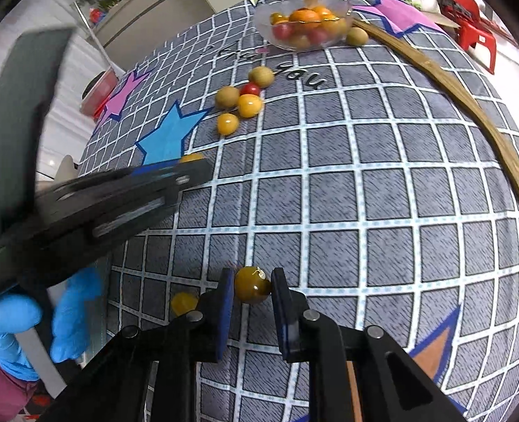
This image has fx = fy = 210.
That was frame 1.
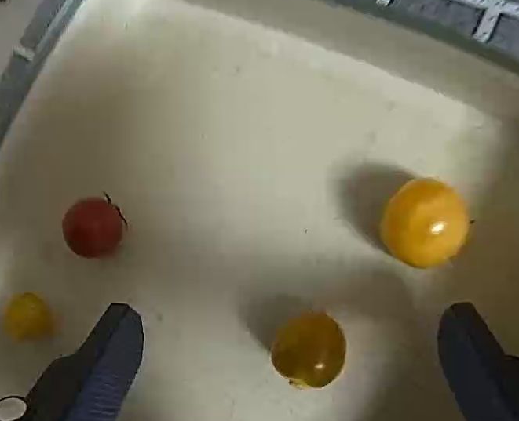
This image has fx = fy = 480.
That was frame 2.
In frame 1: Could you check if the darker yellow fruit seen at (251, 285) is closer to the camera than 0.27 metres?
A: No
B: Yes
B: Yes
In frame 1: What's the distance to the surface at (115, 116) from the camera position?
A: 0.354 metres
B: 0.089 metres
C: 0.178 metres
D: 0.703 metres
A: 0.354 metres
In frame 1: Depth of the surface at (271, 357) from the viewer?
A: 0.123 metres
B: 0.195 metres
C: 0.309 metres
A: 0.123 metres
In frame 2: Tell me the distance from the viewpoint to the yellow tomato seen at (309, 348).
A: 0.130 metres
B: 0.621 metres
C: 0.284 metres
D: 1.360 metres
A: 0.130 metres
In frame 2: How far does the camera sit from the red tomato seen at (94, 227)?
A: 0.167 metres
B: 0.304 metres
A: 0.167 metres
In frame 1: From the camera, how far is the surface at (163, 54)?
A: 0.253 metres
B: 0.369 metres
B: 0.369 metres
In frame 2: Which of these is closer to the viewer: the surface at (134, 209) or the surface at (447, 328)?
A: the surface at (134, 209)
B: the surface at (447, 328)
B: the surface at (447, 328)
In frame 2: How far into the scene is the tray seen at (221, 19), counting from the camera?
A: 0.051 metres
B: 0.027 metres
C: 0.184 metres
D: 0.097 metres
C: 0.184 metres
